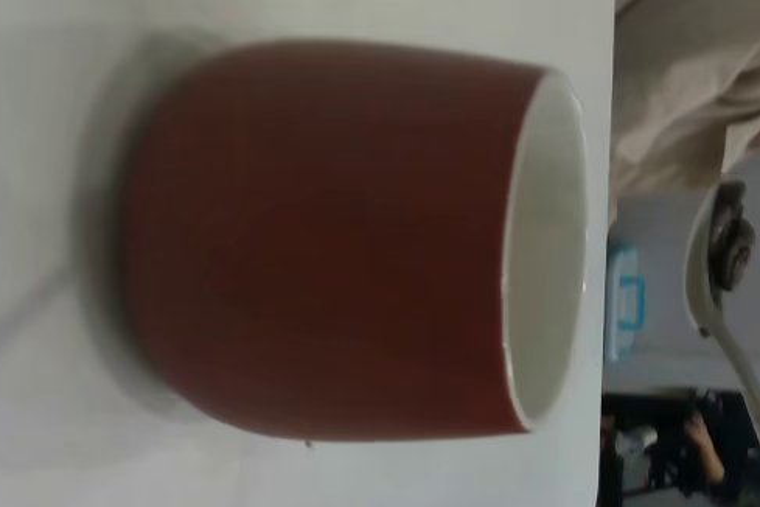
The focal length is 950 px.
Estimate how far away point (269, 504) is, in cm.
28.2
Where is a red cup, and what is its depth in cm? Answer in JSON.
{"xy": [334, 257], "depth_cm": 18.0}
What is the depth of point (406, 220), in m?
0.177
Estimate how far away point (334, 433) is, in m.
0.213
